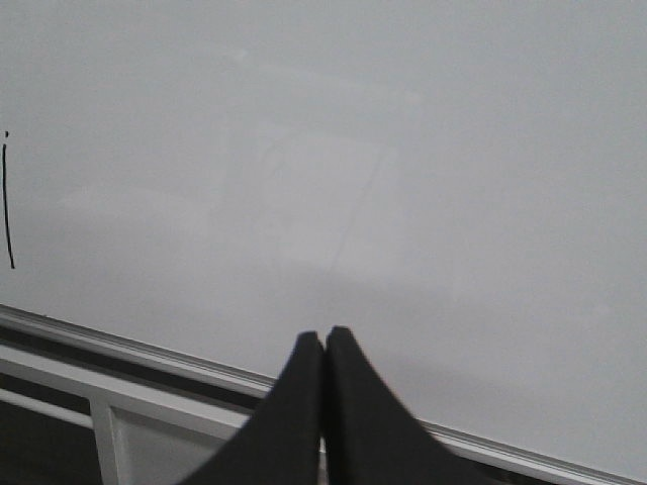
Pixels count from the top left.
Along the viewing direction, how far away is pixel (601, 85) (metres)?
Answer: That's 0.239 m.
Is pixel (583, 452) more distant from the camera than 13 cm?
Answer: yes
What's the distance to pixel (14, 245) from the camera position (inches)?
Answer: Roughly 14.6 in.
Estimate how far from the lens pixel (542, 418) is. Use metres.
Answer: That's 0.315 m.
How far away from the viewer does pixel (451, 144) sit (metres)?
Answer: 0.265 m or so.
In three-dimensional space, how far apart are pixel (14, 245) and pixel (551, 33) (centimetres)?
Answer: About 37.8 cm.
